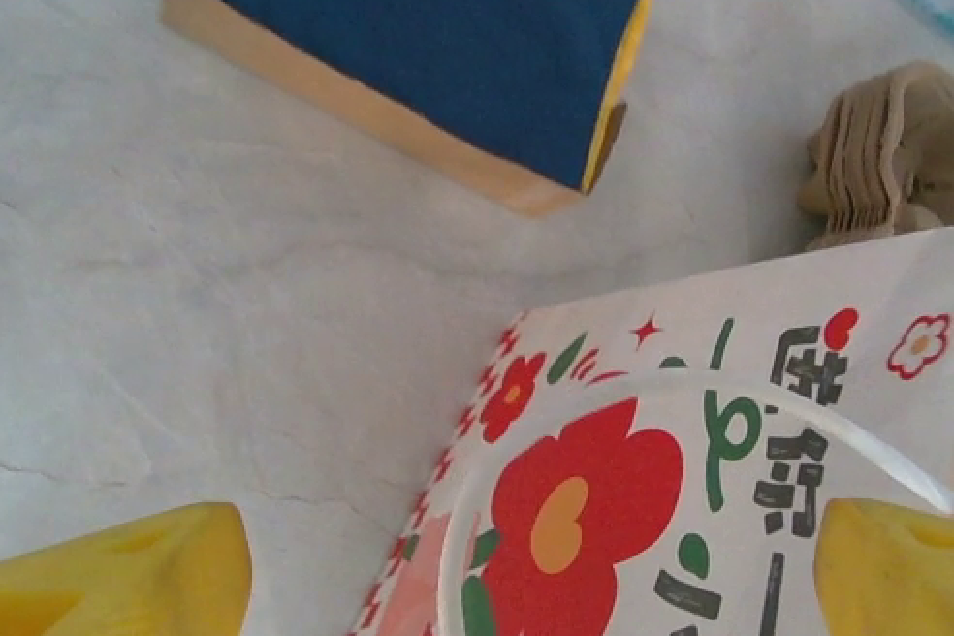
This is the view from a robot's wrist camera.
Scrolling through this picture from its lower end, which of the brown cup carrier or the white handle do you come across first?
the white handle
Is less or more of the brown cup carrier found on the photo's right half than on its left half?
more
